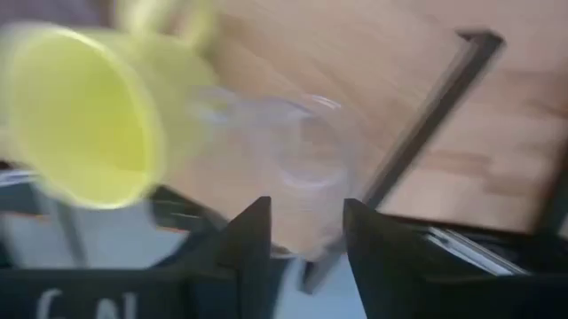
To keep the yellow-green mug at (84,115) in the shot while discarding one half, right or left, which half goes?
Right.
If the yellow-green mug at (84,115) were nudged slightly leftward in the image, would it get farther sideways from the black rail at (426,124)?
Yes.
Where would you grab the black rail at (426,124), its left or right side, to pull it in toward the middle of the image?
Left.
